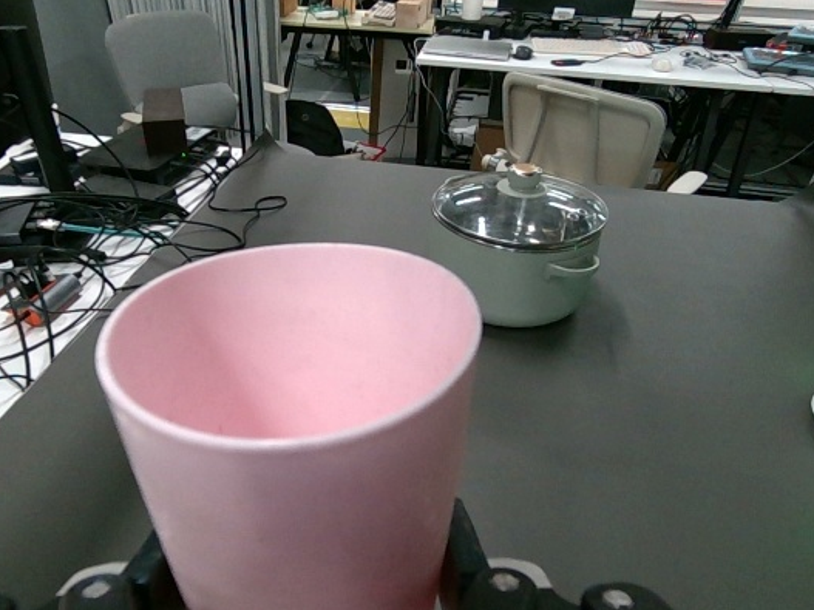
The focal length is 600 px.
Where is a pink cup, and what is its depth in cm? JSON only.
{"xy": [288, 382], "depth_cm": 15.0}
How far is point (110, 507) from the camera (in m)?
0.591
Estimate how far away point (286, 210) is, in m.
1.117
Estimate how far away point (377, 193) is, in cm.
118.5
